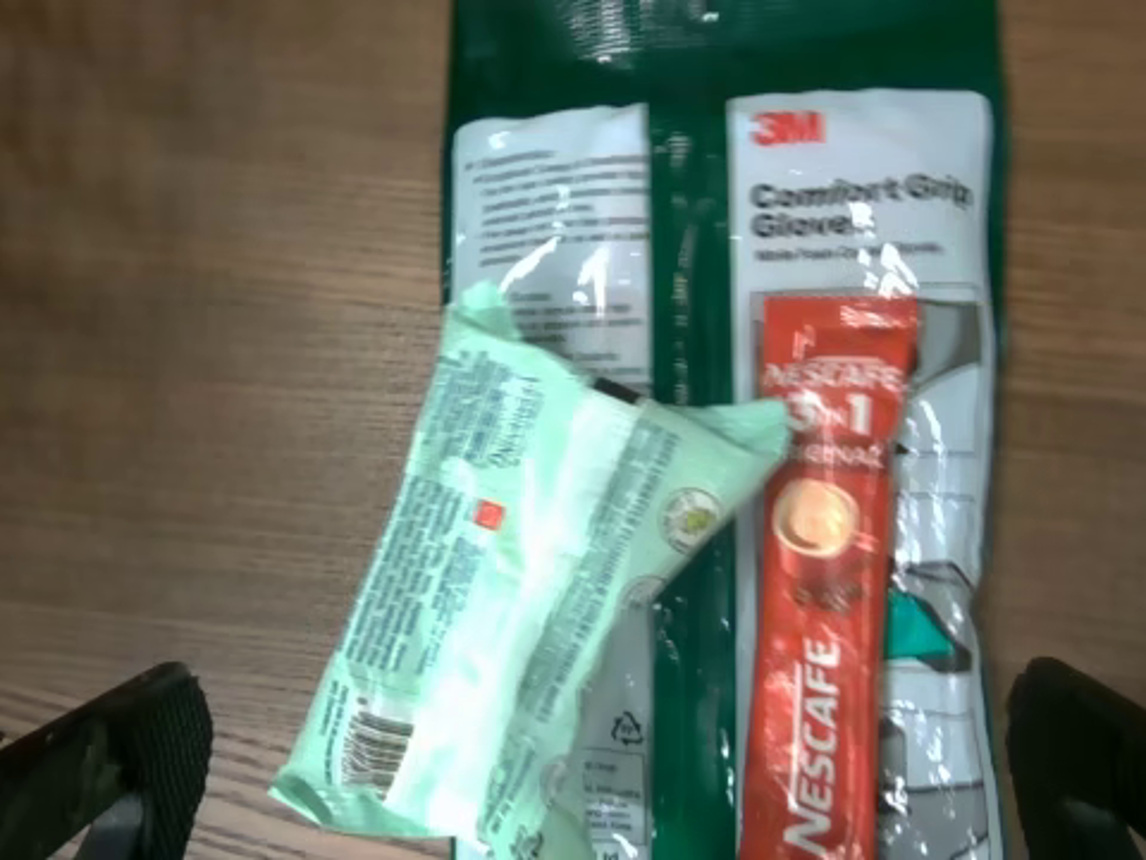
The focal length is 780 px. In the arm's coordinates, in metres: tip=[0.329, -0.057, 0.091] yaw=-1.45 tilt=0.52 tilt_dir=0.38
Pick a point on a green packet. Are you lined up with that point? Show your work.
Green packet: at (576, 481)
Where the gripper would land: (663, 592)
Offset right in the image ≈ -0.015 m
Offset up in the image ≈ 0.026 m
Image right, in the arm's axes = (cos(yaw), sin(yaw)) = (cos(-1.45), sin(-1.45)) = (0.121, -0.993)
Image up, in the arm's axes = (-sin(yaw), cos(yaw)) = (0.993, 0.121)
Move = offset right * image right + offset up * image up = -0.015 * (0.121, -0.993) + 0.026 * (0.993, 0.121) = (0.024, 0.018) m
Goal = tip + move = (0.329, -0.057) + (0.024, 0.018) = (0.353, -0.039) m
Distance to move = sqrt(0.024^2 + 0.018^2) = 0.030 m
Lined up (within 0.02 m)? 0.030 >= 0.02, so no
